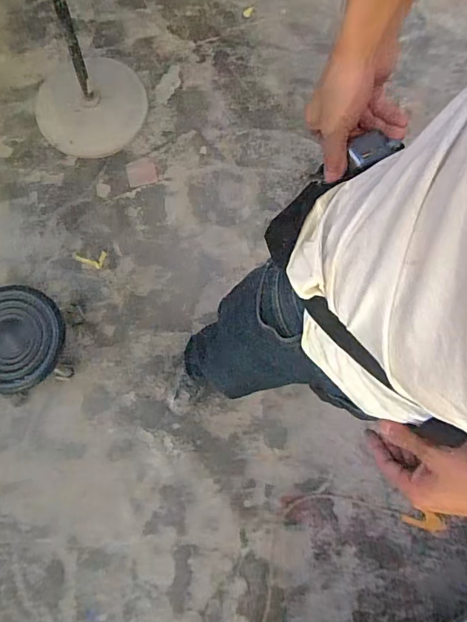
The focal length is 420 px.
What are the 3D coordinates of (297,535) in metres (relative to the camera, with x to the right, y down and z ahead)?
(0.159, 0.627, 1.352)

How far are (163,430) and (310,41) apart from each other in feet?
4.909

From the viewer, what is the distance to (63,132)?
52.50 inches

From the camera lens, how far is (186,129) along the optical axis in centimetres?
142.9

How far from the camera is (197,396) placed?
4.185 feet

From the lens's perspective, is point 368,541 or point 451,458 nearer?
point 451,458

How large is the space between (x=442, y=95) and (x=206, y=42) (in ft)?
2.836

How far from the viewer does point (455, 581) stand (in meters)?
1.333

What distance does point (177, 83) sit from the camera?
4.725 ft

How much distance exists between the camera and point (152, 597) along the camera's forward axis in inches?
49.35

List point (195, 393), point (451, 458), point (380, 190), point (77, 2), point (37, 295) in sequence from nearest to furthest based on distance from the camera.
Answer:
point (380, 190) < point (451, 458) < point (37, 295) < point (195, 393) < point (77, 2)

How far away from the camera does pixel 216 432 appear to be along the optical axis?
134.4 cm

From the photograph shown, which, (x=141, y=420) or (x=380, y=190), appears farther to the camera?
(x=141, y=420)

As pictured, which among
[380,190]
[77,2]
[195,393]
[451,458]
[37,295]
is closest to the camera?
[380,190]

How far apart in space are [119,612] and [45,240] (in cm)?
110.1

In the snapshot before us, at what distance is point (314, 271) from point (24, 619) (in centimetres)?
132.5

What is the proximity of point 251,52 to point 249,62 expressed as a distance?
0.146 ft

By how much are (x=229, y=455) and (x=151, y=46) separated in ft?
4.794

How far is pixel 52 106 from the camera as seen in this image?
1337mm

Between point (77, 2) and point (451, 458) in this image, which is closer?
point (451, 458)

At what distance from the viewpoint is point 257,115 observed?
1478 millimetres

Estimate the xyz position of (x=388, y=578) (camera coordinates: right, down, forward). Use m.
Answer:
(0.401, 0.718, 1.359)

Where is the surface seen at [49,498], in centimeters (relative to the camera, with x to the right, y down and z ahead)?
(-54.9, 53.3, 123.1)
